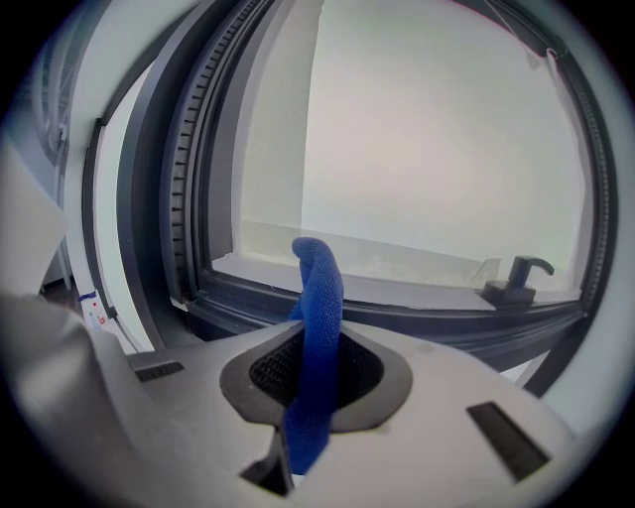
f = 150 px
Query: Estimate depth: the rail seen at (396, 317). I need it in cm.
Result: 10.8 centimeters.
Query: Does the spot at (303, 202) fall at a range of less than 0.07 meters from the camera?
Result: Nope.
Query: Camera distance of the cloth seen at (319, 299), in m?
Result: 0.083 meters.
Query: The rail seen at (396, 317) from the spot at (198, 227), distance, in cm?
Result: 20.7 centimeters.
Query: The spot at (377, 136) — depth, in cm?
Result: 13.4 centimeters.
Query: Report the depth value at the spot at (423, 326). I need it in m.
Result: 0.104 meters.
